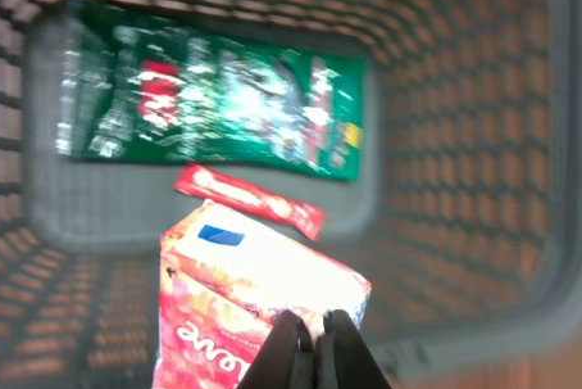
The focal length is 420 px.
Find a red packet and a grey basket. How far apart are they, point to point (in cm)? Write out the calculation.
Red packet: at (203, 182), depth ≈ 40.9 cm
Grey basket: at (471, 222), depth ≈ 36.3 cm
Difference in the image plane ≈ 24.9 cm
Depth difference = 40.9 - 36.3 = 4.6 cm
Total distance = √(difference in the image plane² + depth difference²) = √(24.9² + 4.6²) = 25.3 cm
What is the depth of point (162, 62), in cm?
39.0
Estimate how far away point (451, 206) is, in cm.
38.4
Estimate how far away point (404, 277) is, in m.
0.362
